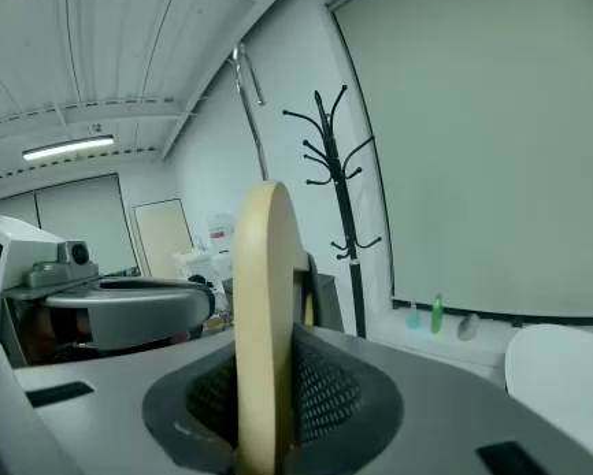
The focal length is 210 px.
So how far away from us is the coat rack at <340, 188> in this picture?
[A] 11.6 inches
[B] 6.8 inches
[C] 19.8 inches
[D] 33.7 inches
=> [D] 33.7 inches
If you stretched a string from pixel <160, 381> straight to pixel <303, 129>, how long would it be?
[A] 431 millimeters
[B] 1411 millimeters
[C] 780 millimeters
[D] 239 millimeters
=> [B] 1411 millimeters
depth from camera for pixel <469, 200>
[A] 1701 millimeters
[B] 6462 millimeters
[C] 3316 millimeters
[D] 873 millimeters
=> [D] 873 millimeters
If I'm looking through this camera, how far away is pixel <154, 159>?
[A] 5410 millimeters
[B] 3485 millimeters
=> [B] 3485 millimeters
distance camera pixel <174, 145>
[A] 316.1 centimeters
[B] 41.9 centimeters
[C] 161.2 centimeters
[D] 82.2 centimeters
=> [A] 316.1 centimeters
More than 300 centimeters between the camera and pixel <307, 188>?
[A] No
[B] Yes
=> [A] No
